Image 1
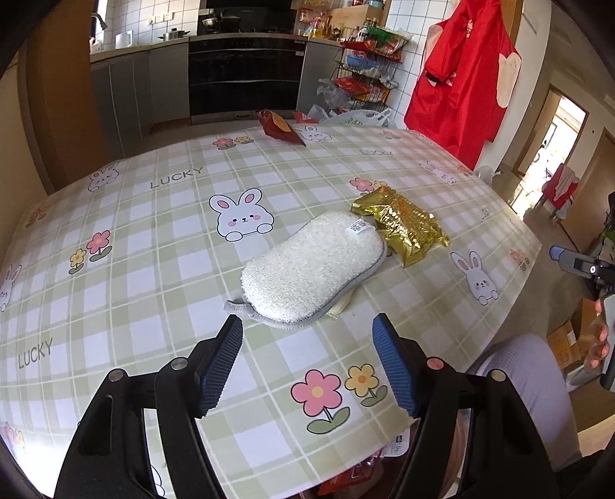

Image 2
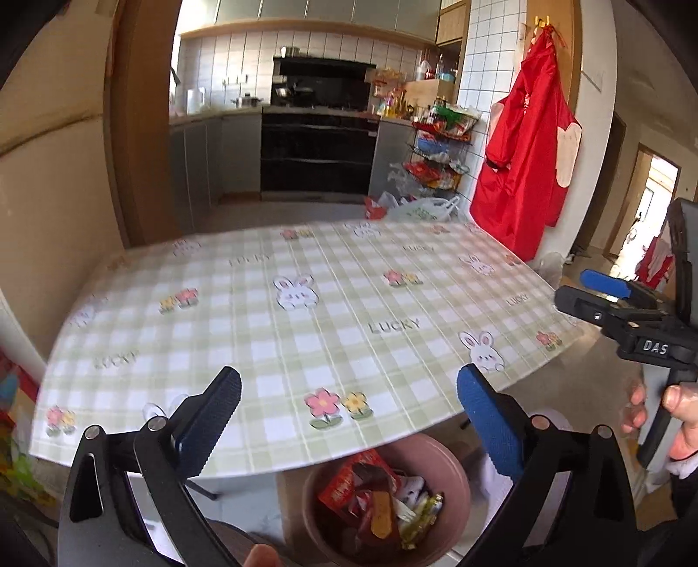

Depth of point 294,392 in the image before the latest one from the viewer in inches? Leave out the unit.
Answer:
6.6
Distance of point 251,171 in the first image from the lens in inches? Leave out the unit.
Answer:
14.0
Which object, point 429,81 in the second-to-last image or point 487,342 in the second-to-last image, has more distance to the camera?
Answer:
point 429,81 in the second-to-last image
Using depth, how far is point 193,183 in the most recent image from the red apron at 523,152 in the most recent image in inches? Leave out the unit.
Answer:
64.5
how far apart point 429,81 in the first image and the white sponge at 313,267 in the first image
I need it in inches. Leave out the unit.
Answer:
42.5
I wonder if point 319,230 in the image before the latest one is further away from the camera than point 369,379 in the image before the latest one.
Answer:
Yes
